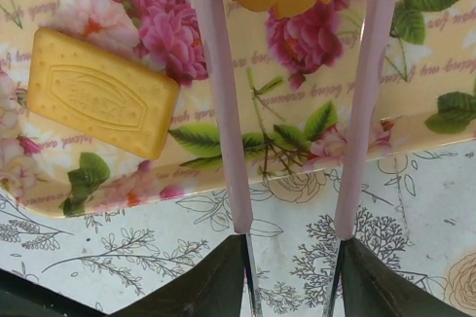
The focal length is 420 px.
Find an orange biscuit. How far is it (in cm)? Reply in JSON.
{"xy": [97, 92], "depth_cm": 16.3}
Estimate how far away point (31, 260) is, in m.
0.209
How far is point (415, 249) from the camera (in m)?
0.195
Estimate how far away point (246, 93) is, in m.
0.169
